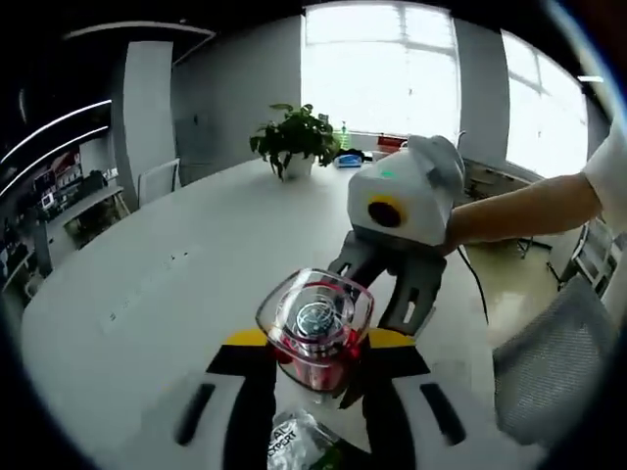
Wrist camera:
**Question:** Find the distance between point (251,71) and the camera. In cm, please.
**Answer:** The camera is separated from point (251,71) by 194.7cm.

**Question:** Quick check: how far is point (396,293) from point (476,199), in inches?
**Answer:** The straight-line distance between point (396,293) and point (476,199) is 88.7in.

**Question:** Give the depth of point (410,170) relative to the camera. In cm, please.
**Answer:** Measured from the camera, point (410,170) is 11.8cm away.

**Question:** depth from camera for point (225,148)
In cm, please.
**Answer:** Point (225,148) lies at roughly 256.6cm from the camera.

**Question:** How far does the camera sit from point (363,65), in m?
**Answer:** The estimated depth of point (363,65) from the camera is 1.659m.

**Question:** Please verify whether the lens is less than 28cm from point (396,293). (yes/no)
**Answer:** yes

